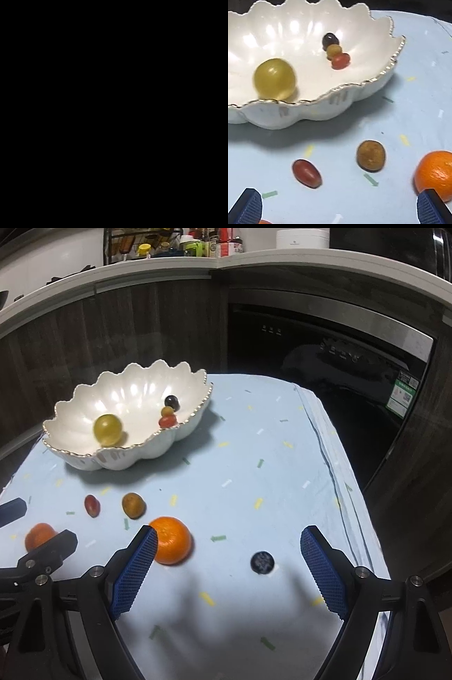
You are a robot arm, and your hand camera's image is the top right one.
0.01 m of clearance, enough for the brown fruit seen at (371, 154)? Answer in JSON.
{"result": false}
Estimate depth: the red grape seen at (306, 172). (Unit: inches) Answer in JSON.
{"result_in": 7.8}
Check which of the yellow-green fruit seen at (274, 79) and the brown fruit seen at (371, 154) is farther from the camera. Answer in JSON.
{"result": "yellow-green fruit"}
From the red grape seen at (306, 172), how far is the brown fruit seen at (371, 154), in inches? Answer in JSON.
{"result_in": 2.3}
